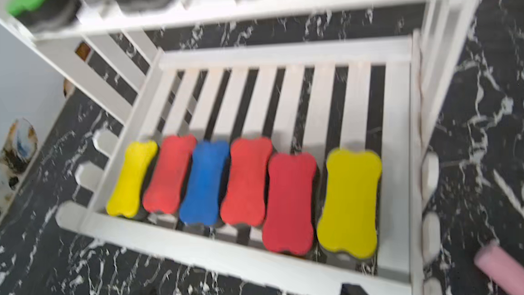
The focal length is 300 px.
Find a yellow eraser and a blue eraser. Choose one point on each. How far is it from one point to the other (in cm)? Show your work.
Yellow eraser: at (345, 228), depth ≈ 20.8 cm
Blue eraser: at (200, 207), depth ≈ 25.1 cm
Offset in the image plane ≈ 10.6 cm
Depth offset = 25.1 - 20.8 = 4.3 cm
Distance = √(offset in the image plane² + depth offset²) = √(10.6² + 4.3²) = 11.4 cm
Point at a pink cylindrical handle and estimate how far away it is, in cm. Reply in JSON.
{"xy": [493, 260], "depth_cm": 27.3}
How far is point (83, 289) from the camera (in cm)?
42.8
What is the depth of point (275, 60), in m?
0.32
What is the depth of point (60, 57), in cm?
26.4
